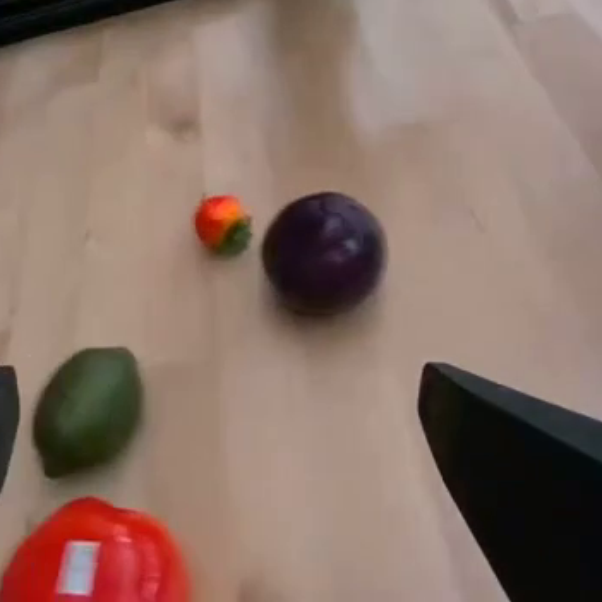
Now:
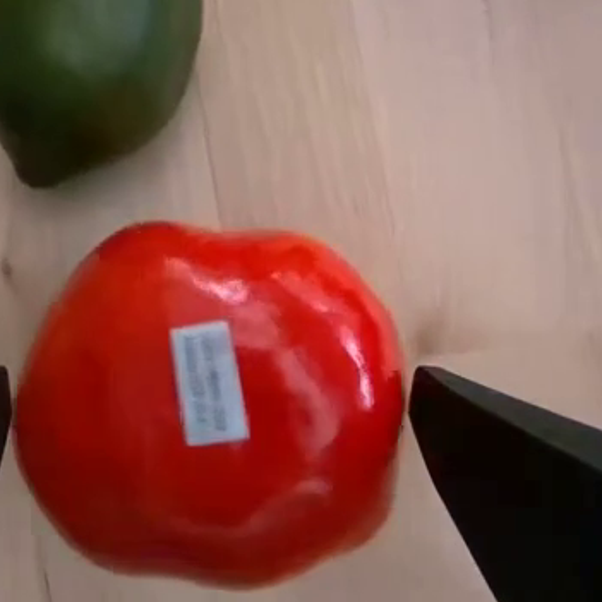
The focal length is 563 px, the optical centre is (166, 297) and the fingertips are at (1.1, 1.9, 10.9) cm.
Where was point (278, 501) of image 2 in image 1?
out of view
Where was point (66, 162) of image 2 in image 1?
[63, 469]
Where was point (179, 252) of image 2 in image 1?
[94, 512]
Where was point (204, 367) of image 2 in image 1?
[83, 561]
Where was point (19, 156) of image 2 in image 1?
[45, 466]
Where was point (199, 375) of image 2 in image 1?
[79, 564]
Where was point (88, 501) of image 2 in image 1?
out of view
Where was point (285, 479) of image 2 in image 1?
out of view
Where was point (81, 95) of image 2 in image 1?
[68, 442]
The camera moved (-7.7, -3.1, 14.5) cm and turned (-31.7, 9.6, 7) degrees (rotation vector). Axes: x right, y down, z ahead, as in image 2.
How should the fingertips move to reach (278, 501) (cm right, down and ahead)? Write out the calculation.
Same point in image 1: out of view, so can't triangulate
Estimated depth ≈ 9.1 cm
Right of the camera = (x - centre x) × depth / focal length = (278 - 166) × 9.1 / 563 = 1.8 cm
Down from the camera = (y - centre y) × depth / focal length = (501 - 297) × 9.1 / 563 = 3.3 cm
Offset = (right, down, depth) - fingertips = (1.8, 3.3, 9.1) - (1.1, 1.9, 10.9) = (0.7, 1.4, -1.8) cm
Between the fingers? yes
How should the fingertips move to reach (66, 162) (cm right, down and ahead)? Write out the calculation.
Same point in image 1: (63, 469)
Lens distortion: small
With the camera's turn undone = (63, 469) rotated by (31.7, -9.6, -7) degrees = (-35, 168)
Disparity in x = -35 - 66 = -101 px
Pixels from centre = -35 - 166 = -201 px
Depth = (focal length × move right - pixels from centre × move ahead) / disparity = (563 × (-7.7) - (-201) × 14.5) / (-101) = (-4335.1 - (-2914.5)) / (-101) = -1420.6 / (-101) = 14.1 cm
Right of the camera = (x - centre x) × depth / focal length = (66 - 166) × 14.1 / 563 = -2.5 cm
Down from the camera = (y - centre y) × depth / focal length = (162 - 297) × 14.1 / 563 = -3.4 cm
Offset = (right, down, depth) - fingertips = (-2.5, -3.4, 14.1) - (1.1, 1.9, 10.9) = (-3.6, -5.3, 3.2) cm
Between the fingers? no
